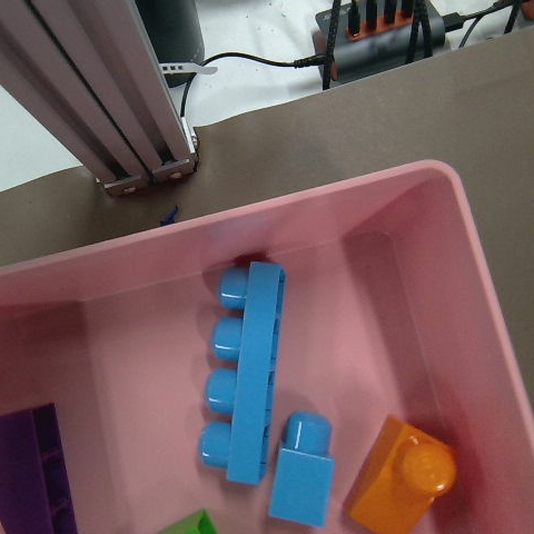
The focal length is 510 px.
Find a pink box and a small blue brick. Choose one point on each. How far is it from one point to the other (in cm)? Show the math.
Pink box: at (96, 330), depth ≈ 35.4 cm
Small blue brick: at (306, 466), depth ≈ 29.5 cm
Gap in the image plane ≈ 15.0 cm
Depth gap = 35.4 − 29.5 = 5.9 cm
Straight-line distance = √(gap in the image plane² + depth gap²) = √(15.0² + 5.9²) = 16.1 cm
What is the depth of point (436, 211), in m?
0.262
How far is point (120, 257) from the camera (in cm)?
27.3
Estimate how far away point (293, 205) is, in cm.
25.0
